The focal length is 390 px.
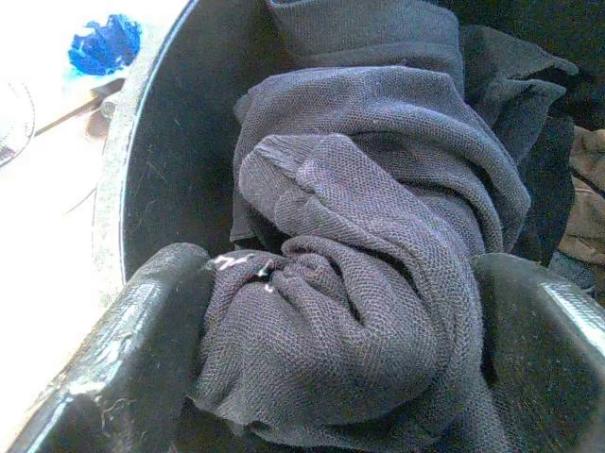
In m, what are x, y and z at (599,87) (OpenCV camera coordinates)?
(0.167, -0.080, 0.212)

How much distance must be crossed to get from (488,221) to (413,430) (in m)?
0.063

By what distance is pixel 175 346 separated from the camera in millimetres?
74

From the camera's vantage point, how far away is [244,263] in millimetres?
94

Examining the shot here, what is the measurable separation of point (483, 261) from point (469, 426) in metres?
0.036

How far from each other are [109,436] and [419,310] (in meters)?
0.055

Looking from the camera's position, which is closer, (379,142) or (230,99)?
(379,142)

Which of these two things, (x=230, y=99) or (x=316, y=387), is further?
(x=230, y=99)

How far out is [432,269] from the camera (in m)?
0.076

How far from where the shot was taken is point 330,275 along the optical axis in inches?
3.19

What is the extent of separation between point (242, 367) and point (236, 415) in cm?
1.0

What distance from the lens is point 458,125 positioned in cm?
11.0

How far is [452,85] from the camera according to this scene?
126mm

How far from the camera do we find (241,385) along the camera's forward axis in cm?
7.6

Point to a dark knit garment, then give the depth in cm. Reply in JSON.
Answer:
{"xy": [377, 236], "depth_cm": 8.3}

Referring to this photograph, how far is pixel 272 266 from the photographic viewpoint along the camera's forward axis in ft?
0.300

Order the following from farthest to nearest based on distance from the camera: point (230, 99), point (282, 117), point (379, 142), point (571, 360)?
1. point (230, 99)
2. point (282, 117)
3. point (379, 142)
4. point (571, 360)

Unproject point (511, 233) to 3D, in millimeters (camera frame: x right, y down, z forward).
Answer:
(70, 2, 128)
